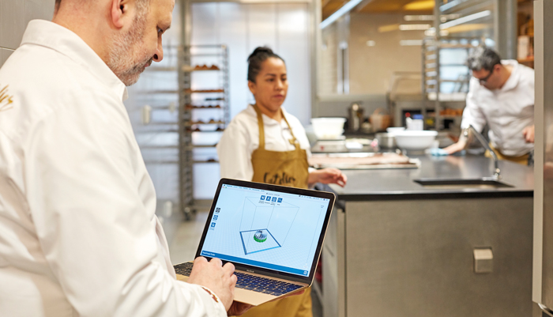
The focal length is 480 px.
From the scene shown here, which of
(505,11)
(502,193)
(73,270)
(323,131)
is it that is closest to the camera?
(73,270)

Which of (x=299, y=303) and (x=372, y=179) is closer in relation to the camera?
(x=299, y=303)

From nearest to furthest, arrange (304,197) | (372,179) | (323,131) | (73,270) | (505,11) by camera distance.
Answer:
(73,270) < (304,197) < (372,179) < (323,131) < (505,11)

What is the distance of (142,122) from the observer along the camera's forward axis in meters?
3.36

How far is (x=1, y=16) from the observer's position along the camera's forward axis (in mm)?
1172

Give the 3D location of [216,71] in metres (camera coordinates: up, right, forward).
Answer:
(1.13, -0.77, 6.28)

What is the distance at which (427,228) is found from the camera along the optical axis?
210cm

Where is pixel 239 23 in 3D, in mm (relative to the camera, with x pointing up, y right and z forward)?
(1747, -475, 6262)

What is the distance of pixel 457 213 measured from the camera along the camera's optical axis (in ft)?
6.89

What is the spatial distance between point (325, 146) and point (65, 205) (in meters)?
3.09

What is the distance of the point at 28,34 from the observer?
803 mm

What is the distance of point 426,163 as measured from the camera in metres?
3.22

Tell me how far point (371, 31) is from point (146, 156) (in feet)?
16.0

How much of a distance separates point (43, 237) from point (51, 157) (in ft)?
0.37

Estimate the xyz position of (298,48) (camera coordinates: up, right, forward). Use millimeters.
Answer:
(1438, 284, 6340)

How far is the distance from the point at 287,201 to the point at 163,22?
52cm

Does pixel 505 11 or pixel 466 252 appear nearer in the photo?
pixel 466 252

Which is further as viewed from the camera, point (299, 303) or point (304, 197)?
point (299, 303)

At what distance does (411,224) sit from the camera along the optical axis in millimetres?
2100

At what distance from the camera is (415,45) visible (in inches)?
285

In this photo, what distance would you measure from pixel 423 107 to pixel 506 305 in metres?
3.60

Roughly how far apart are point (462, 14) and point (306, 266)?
5411mm

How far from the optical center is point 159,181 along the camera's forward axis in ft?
13.2
